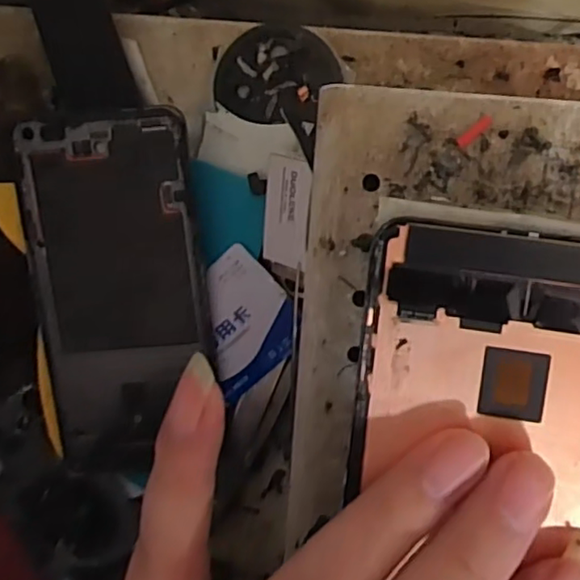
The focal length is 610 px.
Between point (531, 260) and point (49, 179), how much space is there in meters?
0.210

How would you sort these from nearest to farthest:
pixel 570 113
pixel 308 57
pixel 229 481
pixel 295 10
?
pixel 570 113 < pixel 308 57 < pixel 229 481 < pixel 295 10

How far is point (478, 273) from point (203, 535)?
9.4cm

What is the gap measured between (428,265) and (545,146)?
0.071 meters

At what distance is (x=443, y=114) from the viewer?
0.186m

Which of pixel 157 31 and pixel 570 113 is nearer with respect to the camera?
pixel 570 113

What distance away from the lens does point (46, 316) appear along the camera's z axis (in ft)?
0.947

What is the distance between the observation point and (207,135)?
27.3 cm

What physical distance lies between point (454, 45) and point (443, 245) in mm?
147

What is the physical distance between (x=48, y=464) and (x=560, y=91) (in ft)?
1.007

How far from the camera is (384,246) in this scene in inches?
5.70

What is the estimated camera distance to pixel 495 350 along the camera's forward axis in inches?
5.72

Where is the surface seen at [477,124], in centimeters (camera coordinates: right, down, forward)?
(5.9, -5.2, 18.4)

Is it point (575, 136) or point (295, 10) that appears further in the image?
point (295, 10)

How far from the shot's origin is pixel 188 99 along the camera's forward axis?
0.935 feet

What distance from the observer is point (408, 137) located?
0.190 meters

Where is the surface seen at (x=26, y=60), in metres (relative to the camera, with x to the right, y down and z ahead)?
(-0.121, -0.107, 0.287)

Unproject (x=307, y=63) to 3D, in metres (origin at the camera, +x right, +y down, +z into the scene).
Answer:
(0.008, -0.101, 0.263)

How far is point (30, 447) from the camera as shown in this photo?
33.0 centimetres

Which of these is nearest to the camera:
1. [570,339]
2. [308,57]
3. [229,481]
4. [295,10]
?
[570,339]

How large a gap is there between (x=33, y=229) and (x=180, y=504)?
6.49 inches

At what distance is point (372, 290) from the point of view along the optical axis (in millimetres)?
148

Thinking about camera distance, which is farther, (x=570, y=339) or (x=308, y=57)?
(x=308, y=57)
